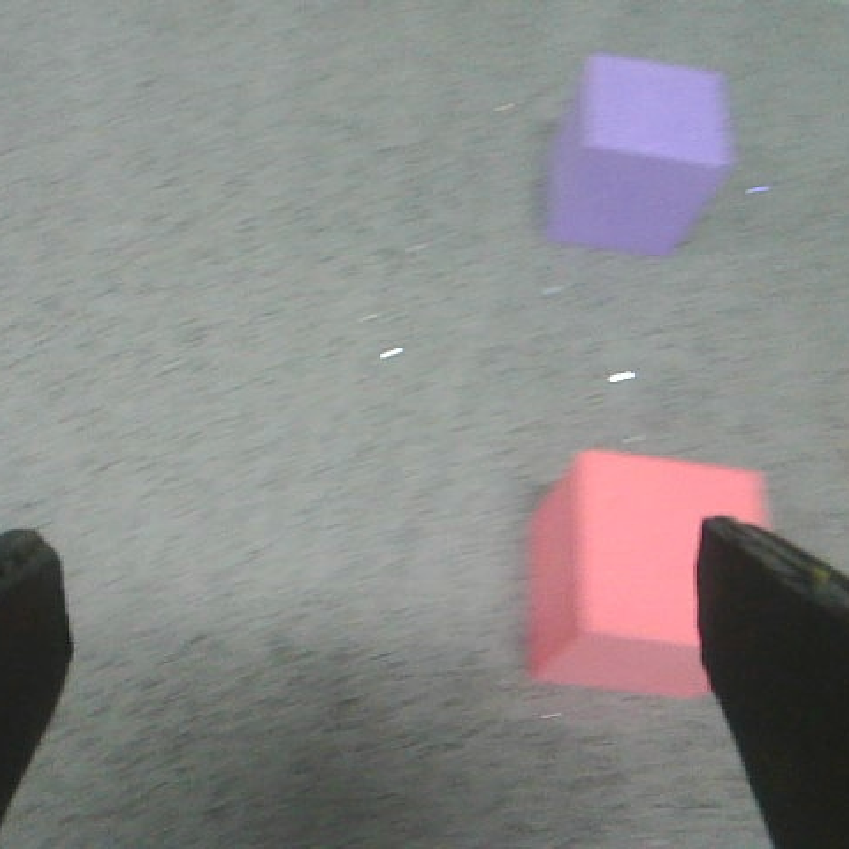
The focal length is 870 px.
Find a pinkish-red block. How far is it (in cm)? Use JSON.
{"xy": [627, 566], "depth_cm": 26.6}
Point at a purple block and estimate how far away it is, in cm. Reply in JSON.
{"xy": [639, 152], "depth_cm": 36.5}
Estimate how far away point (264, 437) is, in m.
0.342
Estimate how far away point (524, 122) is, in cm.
45.6
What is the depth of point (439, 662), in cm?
30.4
